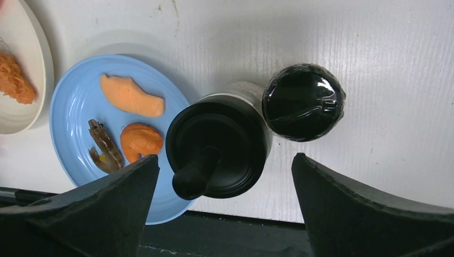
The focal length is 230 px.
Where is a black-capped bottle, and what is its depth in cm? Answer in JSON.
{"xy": [304, 101], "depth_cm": 11.7}
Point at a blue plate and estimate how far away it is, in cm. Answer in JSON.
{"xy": [75, 123], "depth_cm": 28.8}
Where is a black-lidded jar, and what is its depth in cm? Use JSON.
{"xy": [217, 142], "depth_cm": 13.0}
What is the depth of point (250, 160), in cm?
13.2
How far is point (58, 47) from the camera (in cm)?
27.3
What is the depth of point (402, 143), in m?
0.209
